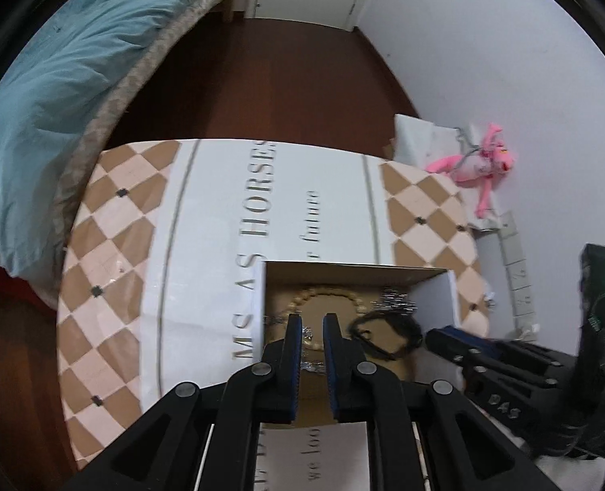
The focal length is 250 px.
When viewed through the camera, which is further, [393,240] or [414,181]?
[414,181]

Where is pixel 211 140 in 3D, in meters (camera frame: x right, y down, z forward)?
(-0.116, -0.135, 0.283)

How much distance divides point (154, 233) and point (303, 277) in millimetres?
164

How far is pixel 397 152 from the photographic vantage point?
771mm

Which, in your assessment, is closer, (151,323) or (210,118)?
(151,323)

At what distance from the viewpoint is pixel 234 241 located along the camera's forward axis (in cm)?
24.4

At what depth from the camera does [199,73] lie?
0.96m

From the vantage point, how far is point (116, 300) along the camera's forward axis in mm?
194

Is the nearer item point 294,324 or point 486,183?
point 294,324

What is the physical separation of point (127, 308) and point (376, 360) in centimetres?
25.8

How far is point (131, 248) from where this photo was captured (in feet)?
0.71

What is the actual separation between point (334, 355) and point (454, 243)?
0.31 m

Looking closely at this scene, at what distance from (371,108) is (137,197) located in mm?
1204

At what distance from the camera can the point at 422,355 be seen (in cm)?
22.1

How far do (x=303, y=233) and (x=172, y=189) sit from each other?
0.520ft

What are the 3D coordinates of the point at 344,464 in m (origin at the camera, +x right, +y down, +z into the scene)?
(0.042, 0.229, 0.180)

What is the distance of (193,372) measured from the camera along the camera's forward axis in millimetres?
191

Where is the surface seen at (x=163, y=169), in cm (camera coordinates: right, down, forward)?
(-16.8, -9.3, 25.6)

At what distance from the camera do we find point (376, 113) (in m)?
1.09

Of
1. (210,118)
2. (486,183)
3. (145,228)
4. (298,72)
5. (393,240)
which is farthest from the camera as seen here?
(298,72)

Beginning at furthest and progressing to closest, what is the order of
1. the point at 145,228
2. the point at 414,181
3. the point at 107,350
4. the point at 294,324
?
the point at 414,181 > the point at 145,228 > the point at 107,350 > the point at 294,324

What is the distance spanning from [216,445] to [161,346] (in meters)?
0.20

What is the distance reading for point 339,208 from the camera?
0.28 meters
